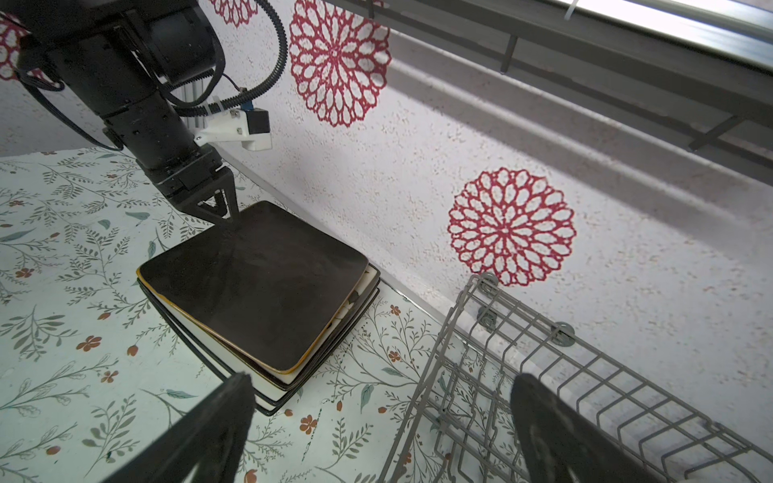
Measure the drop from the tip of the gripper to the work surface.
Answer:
The drop is 0.233 m.
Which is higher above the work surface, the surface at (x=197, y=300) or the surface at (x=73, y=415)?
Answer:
It's the surface at (x=197, y=300).
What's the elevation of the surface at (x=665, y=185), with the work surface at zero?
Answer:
It's 0.291 m up.
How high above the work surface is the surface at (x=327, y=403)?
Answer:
Its height is 0.000 m.
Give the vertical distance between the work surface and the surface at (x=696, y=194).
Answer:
It's 0.295 m up.
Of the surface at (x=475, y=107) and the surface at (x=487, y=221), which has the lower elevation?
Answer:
The surface at (x=487, y=221) is lower.
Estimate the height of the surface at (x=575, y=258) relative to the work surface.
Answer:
Its height is 0.177 m.
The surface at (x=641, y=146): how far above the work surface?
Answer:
It's 0.315 m up.
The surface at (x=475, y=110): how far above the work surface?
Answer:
It's 0.281 m up.
